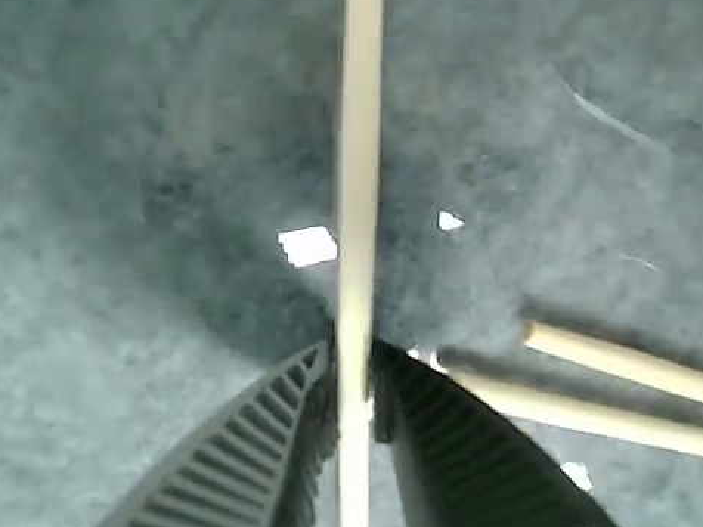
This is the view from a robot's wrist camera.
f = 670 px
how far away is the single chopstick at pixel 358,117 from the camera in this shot roughly 3.6 inches
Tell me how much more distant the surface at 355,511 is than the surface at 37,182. roughly 1.4 inches
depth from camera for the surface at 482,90 roughly 3.6 inches
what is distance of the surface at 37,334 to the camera roughly 4.0 inches
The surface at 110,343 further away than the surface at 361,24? yep
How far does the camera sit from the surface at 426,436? roughly 3.8 inches
